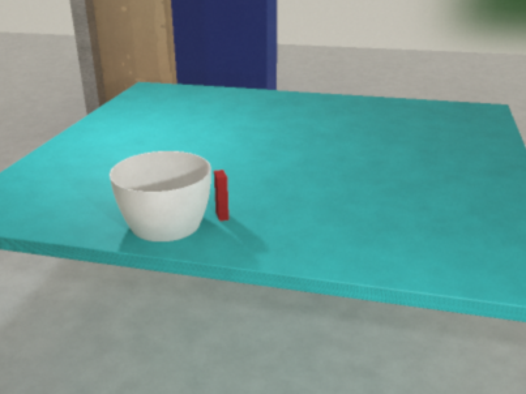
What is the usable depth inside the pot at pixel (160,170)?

0.11 m.

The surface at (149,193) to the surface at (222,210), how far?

0.18 m.

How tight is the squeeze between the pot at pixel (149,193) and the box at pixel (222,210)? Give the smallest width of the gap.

0.01 m.

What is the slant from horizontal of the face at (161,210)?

81°.

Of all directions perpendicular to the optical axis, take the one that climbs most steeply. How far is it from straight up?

27°.

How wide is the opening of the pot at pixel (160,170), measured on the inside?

0.18 m.

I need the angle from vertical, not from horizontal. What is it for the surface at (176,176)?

12°.

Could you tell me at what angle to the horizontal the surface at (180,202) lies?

83°.

